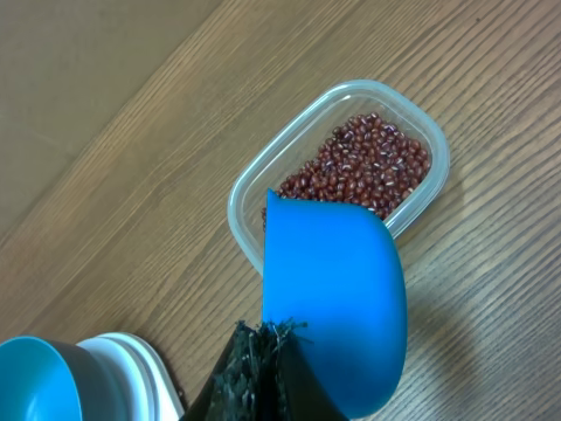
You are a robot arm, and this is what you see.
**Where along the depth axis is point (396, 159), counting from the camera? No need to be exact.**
About 28 cm.

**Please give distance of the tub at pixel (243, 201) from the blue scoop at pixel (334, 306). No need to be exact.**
About 21 cm apart.

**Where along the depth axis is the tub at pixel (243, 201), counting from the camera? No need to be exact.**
The tub at pixel (243, 201) sits about 30 cm away.

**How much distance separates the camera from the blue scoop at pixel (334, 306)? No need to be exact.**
10 cm from the camera.

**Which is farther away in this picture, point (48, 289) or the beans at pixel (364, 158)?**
Point (48, 289).

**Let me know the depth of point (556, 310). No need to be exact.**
25 cm, roughly.

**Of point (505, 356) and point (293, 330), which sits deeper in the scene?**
Point (505, 356) is more distant.

